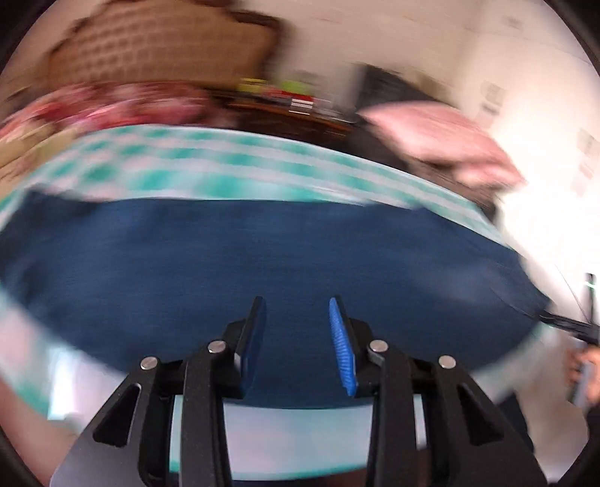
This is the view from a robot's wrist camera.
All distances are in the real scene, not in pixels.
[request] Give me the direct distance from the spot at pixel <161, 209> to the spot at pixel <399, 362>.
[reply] roughly 26.5 cm
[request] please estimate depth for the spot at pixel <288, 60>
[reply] I'd say 113.3 cm.
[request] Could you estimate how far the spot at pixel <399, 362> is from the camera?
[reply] 6.2 cm or so.
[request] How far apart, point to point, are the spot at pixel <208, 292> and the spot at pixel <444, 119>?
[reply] About 113.3 cm, straight-line.
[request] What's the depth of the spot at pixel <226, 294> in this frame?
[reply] Looks like 19.2 cm.
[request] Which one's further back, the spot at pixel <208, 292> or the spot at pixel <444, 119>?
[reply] That would be the spot at pixel <444, 119>.
